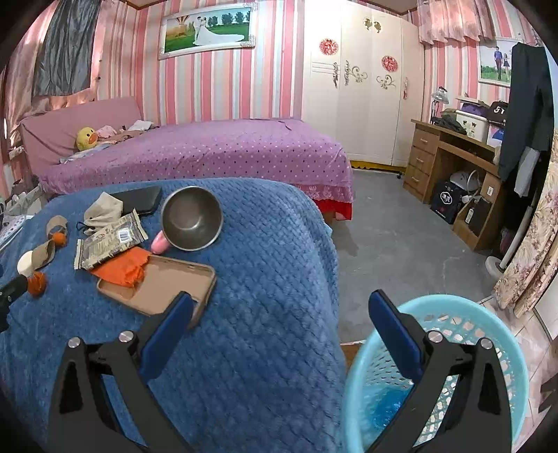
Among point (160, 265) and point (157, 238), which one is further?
point (157, 238)

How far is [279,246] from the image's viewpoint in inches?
10.43

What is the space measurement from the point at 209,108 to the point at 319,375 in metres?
3.052

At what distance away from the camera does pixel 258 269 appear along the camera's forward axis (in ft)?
0.753

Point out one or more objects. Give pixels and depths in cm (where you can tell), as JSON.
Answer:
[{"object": "wrapper", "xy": [108, 240], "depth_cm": 23.1}, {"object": "light blue basket", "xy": [488, 328]}, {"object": "purple bed", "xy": [209, 153], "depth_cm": 89.9}, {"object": "wooden desk", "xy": [450, 153]}]

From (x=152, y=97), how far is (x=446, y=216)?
3.730 metres

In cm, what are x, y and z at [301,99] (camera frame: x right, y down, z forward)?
(23.3, -140.7, 202.2)

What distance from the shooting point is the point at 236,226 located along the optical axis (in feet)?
0.962

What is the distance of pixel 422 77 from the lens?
5.755 feet

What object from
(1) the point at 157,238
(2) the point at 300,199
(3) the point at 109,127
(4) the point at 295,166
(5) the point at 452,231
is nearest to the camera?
(1) the point at 157,238

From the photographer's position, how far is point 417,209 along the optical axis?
1561mm

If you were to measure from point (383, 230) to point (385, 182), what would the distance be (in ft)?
3.470

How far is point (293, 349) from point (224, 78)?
3.027 metres

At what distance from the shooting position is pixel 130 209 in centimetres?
31.6

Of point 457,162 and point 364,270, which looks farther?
point 457,162

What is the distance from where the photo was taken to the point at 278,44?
2.025 metres

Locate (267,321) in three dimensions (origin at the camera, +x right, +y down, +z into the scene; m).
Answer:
(-0.011, 0.082, 0.179)

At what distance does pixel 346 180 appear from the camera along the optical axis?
0.970 metres
